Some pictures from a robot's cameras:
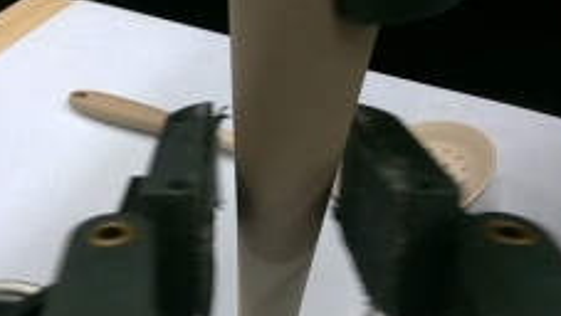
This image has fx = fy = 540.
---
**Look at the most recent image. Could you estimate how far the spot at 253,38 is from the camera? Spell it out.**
Sixty-eight millimetres

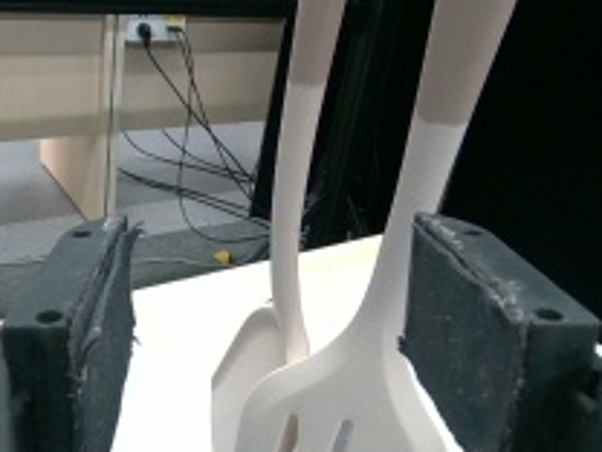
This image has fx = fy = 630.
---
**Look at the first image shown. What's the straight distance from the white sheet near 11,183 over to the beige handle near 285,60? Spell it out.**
Three hundred sixty-one millimetres

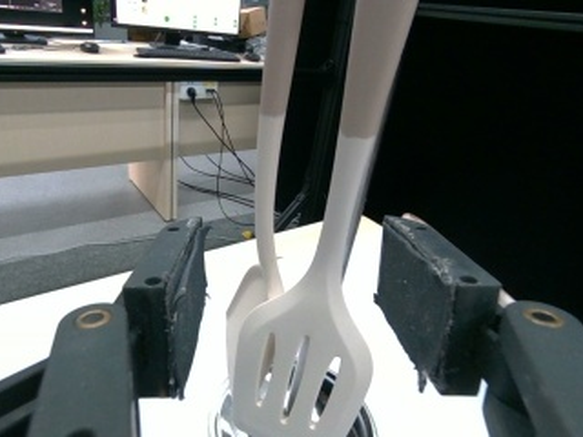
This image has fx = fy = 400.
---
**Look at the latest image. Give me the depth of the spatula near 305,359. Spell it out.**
Two hundred twenty-four millimetres

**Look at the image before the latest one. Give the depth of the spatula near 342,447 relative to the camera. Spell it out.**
Two hundred twenty-nine millimetres

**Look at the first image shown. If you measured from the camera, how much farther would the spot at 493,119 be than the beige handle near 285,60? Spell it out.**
Three hundred ninety-seven millimetres

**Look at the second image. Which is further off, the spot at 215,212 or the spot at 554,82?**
The spot at 215,212

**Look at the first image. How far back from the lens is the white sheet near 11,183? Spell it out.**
Three hundred seventy-two millimetres

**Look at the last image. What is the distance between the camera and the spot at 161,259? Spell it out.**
Eighty millimetres

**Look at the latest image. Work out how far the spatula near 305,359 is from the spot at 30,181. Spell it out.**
Two thousand three hundred seventy-three millimetres

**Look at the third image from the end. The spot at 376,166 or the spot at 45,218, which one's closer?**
The spot at 376,166

